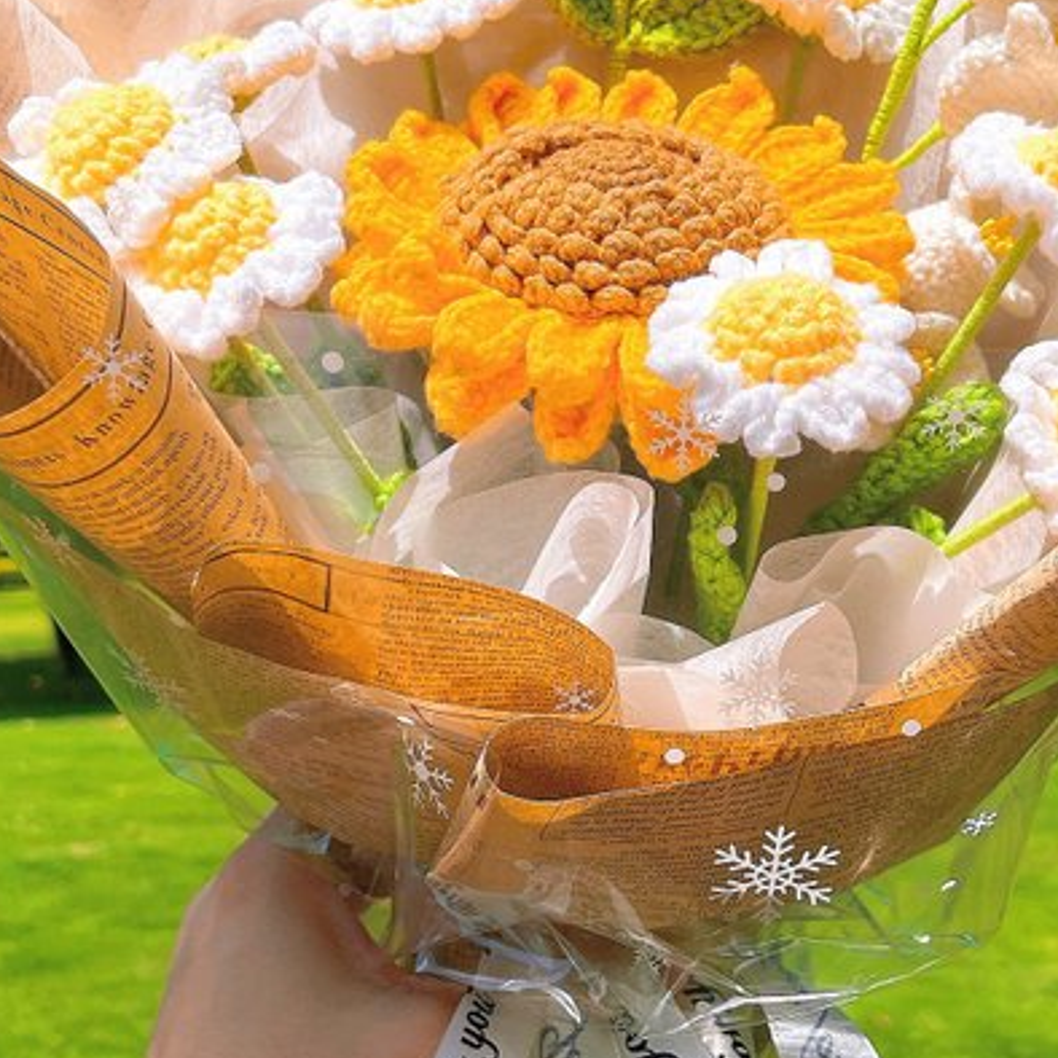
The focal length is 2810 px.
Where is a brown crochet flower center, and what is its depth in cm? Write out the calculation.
Position in the image: (605, 213)
Edges: (447, 221), (780, 205)
Apparent size = sqrt((780 - 447)**2 + (221 - 205)**2) = 333 px
Real size ~ 6.6 cm
Distance = focal length * real size / apparent size = 2810 * 6.6 / 333 = 55.7 cm
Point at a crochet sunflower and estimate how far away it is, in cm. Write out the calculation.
Position in the image: (592, 243)
Edges: (334, 302), (898, 173)
Apparent size = sqrt((898 - 334)**2 + (302 - 173)**2) = 579 px
Real size ~ 11.6 cm
Distance = focal length * real size / apparent size = 2810 * 11.6 / 579 = 56.3 cm
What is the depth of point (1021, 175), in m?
0.56
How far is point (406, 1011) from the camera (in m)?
0.59
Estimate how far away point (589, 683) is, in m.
0.52
